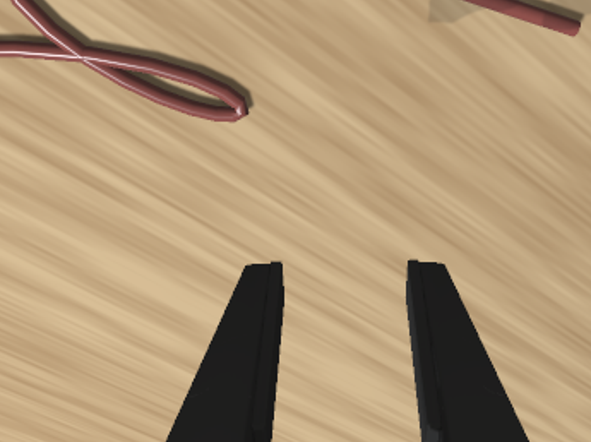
to reach pixel x=399, y=89 do the jaws go right? Return JSON.
=> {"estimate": true}
What's the camera depth reading for pixel x=399, y=89 in centimeters? Return JSON.
=> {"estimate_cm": 22.6}
